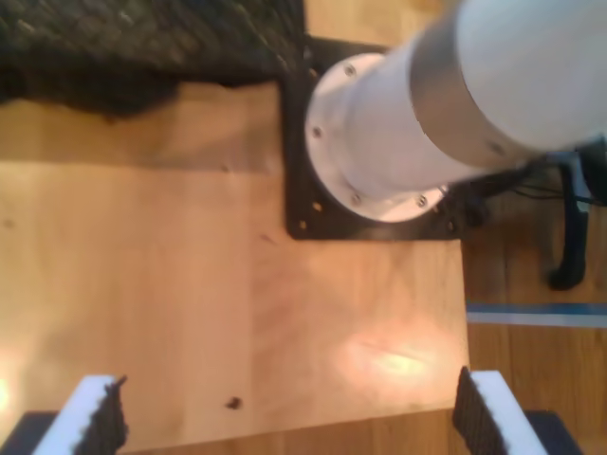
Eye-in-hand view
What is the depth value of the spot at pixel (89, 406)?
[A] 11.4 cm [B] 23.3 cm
A
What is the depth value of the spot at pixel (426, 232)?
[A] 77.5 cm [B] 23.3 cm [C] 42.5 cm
C
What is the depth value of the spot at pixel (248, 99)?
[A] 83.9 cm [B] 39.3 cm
B
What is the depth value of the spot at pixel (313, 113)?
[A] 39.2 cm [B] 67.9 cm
A
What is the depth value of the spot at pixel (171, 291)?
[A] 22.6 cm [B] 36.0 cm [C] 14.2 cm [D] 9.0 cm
B
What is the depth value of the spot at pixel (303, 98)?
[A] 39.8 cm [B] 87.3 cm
A
